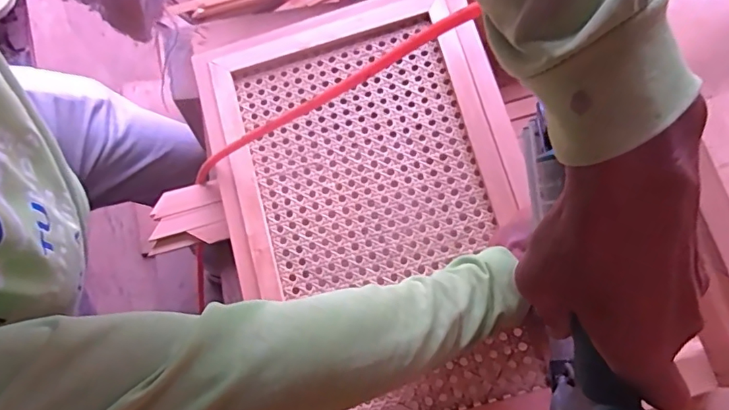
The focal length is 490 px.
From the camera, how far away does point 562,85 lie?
19.2 centimetres

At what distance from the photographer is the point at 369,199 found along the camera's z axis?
20.08 inches

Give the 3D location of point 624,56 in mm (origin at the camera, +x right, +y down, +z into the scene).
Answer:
(94, -53, 186)

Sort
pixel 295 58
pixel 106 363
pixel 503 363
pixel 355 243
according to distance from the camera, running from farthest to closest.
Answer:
pixel 295 58
pixel 355 243
pixel 503 363
pixel 106 363

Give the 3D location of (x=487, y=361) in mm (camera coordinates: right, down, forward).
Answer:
(114, 146, 451)

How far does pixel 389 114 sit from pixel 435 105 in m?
0.049

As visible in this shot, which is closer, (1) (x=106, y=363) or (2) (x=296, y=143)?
(1) (x=106, y=363)

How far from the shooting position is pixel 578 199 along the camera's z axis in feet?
0.702

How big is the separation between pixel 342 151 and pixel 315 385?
12.10 inches

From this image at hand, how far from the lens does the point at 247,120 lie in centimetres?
55.1

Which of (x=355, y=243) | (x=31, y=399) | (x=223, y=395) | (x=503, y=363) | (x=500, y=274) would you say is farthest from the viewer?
(x=355, y=243)

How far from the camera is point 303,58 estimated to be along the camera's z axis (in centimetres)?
56.3

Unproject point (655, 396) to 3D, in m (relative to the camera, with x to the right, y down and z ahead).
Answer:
(0.149, 0.098, 0.248)

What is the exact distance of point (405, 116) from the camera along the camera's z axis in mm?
533

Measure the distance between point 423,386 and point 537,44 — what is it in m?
0.349

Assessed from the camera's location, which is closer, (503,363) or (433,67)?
(503,363)

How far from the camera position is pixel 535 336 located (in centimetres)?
45.5

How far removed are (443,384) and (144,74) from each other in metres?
1.262

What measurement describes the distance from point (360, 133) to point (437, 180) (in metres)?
0.097

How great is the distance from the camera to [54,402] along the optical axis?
0.621ft

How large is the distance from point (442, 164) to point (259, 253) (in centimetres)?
20.7

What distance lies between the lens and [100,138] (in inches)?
27.60

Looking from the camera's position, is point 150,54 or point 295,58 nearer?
point 295,58
